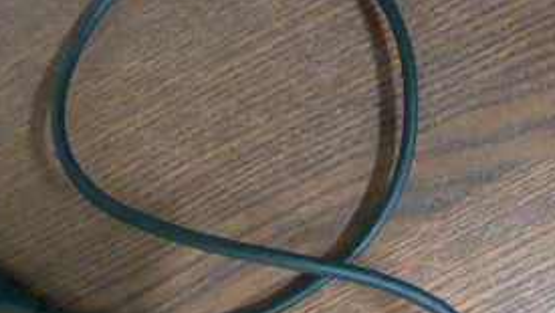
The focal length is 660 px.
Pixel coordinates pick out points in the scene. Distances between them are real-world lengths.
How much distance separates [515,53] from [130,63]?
116 millimetres

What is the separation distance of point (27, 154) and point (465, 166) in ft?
0.434

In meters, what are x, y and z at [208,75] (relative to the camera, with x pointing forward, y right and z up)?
(0.204, -0.021, 0.024)

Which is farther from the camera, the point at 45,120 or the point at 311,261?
the point at 45,120

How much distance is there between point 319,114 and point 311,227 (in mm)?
34

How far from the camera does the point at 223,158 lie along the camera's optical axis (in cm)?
19.7

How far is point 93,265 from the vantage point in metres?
0.193

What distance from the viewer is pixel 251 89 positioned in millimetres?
202

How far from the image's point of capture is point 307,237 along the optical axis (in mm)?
191

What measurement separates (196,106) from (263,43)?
0.092ft

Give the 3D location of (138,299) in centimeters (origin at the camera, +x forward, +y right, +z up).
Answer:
(18.9, -4.1, -4.2)

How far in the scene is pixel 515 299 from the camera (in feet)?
0.600

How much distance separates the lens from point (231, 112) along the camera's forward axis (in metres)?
0.201

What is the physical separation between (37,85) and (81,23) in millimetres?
24

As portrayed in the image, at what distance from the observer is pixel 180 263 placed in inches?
7.52

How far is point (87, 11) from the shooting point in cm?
21.1

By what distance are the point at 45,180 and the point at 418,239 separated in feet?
0.372

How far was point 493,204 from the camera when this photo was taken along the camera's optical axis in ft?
0.621

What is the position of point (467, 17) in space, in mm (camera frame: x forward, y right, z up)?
(203, 57, 41)

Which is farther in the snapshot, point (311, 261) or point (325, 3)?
point (325, 3)

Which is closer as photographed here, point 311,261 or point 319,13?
point 311,261
